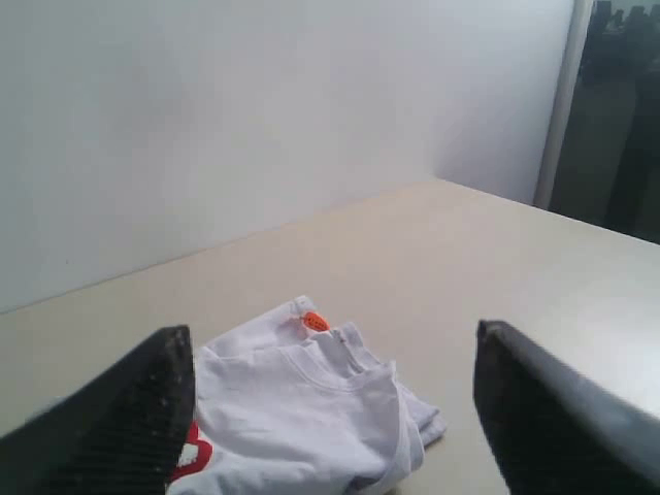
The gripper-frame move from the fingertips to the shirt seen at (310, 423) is 1.7 centimetres to the left, 24.7 centimetres down and 25.6 centimetres forward.
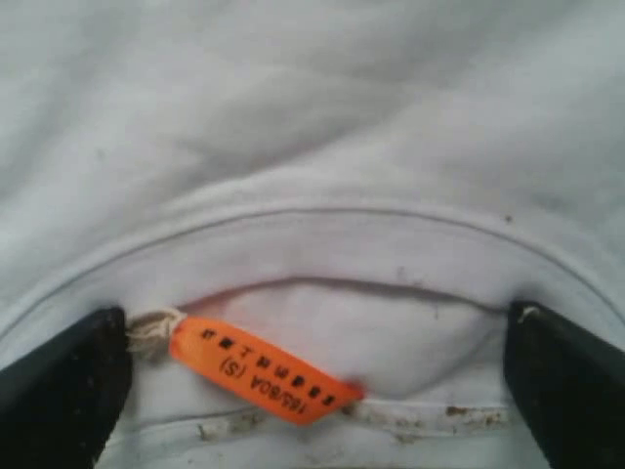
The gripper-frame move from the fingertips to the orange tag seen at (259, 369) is 1.3 centimetres to the left, 0.1 centimetres down and 1.0 centimetres back.
